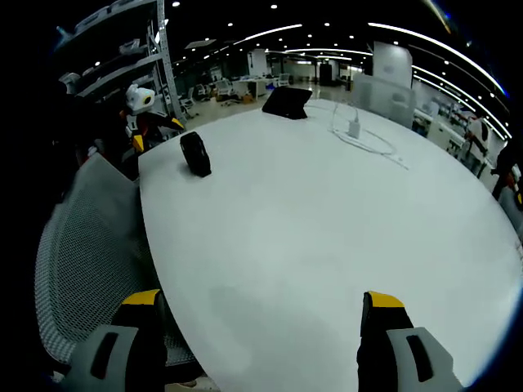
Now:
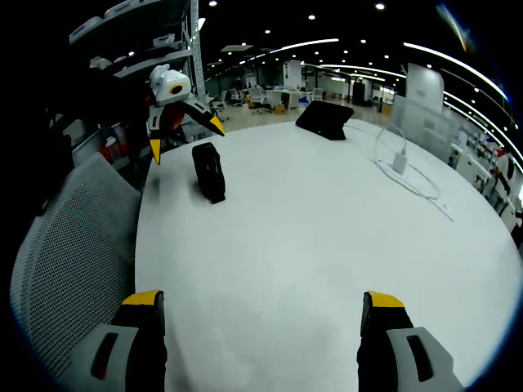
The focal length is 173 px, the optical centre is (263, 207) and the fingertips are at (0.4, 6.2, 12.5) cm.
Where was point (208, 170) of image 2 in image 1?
[196, 152]
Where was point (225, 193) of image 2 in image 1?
[211, 173]
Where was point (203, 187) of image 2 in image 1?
[193, 167]
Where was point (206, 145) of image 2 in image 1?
[191, 134]
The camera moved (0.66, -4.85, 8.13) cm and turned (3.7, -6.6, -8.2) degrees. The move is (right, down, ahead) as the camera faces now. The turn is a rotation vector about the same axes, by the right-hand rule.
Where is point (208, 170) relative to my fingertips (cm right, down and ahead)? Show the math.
Match in image 1: (196, 152)
Lens distortion: too large to triangulate
Estimated depth: about 28.4 cm
Right of the camera: about -9.5 cm
Down from the camera: about -6.4 cm
From the fingertips = (right, down, depth) - fingertips = (-9.5, -6.4, 28.4) - (0.4, 6.2, 12.5) = (-9.9, -12.6, 15.9) cm
Between the fingers? no
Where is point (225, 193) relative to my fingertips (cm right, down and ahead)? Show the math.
Match in image 1: (211, 173)
Lens distortion: too large to triangulate
Estimated depth: about 30.0 cm
Right of the camera: about -6.8 cm
Down from the camera: about -2.4 cm
From the fingertips = (right, down, depth) - fingertips = (-6.8, -2.4, 30.0) - (0.4, 6.2, 12.5) = (-7.2, -8.6, 17.5) cm
Between the fingers? no
